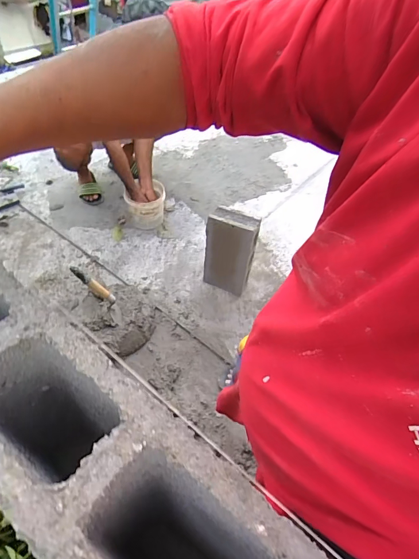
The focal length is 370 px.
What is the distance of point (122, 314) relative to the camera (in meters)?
1.501

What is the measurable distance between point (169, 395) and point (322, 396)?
114.9cm

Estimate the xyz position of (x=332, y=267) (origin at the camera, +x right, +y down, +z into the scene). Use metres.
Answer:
(0.089, -0.009, 0.267)

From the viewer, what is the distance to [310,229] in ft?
6.610

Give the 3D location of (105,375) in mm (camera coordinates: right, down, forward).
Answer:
(-67, 62, 239)

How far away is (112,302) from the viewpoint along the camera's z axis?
59.65 inches

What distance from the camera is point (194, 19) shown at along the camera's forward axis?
29.7cm

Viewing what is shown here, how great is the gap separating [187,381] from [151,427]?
1.244m

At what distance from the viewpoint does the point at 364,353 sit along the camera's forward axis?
0.797ft

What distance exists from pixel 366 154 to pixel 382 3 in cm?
8.6

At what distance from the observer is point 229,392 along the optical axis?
34.14 inches

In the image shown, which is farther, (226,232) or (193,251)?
(193,251)

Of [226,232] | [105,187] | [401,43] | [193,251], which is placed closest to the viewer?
[401,43]

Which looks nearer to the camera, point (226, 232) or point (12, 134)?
point (12, 134)

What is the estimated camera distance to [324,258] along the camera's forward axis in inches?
10.96

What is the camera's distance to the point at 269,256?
6.117 ft

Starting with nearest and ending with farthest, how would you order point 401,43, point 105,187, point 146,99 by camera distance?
1. point 401,43
2. point 146,99
3. point 105,187

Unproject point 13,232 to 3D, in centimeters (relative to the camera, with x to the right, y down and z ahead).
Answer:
(-101.4, -24.5, 191.3)

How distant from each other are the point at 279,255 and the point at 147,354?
846 mm

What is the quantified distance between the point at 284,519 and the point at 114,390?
0.121m

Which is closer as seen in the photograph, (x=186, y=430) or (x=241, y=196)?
(x=186, y=430)

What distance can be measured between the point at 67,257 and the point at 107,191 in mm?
506

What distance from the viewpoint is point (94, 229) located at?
76.64 inches
